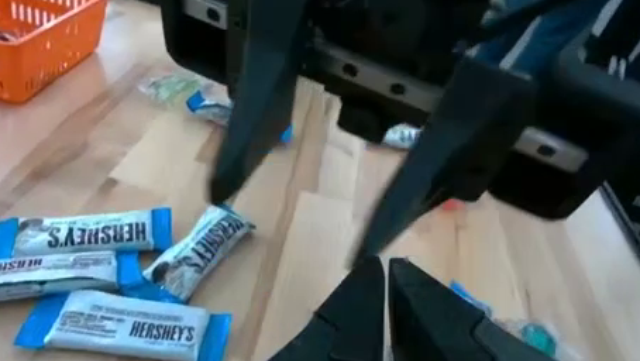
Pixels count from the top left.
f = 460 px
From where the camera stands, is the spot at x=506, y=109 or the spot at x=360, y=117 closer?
The spot at x=506, y=109.
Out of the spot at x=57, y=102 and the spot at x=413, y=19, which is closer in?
The spot at x=413, y=19.
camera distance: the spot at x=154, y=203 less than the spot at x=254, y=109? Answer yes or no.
No.
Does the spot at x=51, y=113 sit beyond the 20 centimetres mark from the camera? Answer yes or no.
Yes.
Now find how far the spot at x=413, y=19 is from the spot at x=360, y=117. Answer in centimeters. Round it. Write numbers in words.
Five centimetres.
